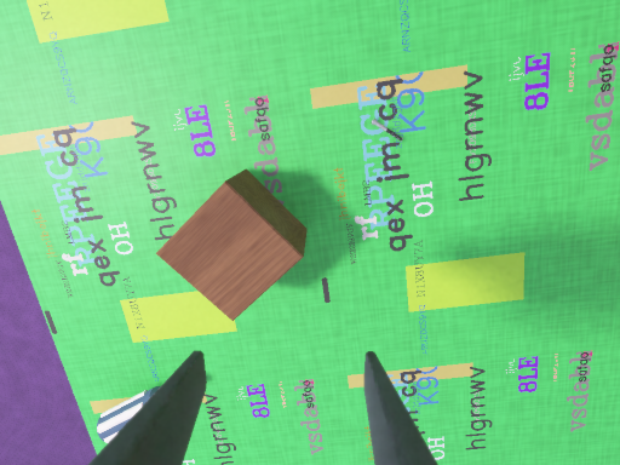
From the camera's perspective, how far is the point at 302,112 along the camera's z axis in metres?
0.248

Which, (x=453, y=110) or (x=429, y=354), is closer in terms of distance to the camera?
(x=453, y=110)

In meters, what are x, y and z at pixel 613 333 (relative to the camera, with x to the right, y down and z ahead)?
(0.240, 0.080, 0.289)

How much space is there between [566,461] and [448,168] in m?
0.291

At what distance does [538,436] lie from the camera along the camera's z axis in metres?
0.319

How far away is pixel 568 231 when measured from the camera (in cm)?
26.7

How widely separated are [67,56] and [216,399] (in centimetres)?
28.3

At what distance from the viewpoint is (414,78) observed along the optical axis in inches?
9.46

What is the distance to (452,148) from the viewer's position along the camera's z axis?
0.828 ft

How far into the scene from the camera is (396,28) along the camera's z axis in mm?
232

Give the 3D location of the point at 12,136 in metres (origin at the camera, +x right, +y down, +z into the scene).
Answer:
(-0.210, -0.068, 0.257)

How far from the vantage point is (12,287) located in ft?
4.239

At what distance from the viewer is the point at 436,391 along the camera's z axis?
308 mm

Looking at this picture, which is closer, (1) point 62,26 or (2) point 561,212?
(1) point 62,26

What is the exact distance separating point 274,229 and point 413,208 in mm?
112

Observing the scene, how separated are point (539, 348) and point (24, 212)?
1.358 ft

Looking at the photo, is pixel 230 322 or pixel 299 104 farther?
pixel 230 322

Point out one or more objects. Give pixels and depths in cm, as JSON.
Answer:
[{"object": "screwdriver", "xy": [121, 414], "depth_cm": 29.5}, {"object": "bolt", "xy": [386, 130], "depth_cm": 24.7}, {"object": "block", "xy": [236, 245], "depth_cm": 21.1}]
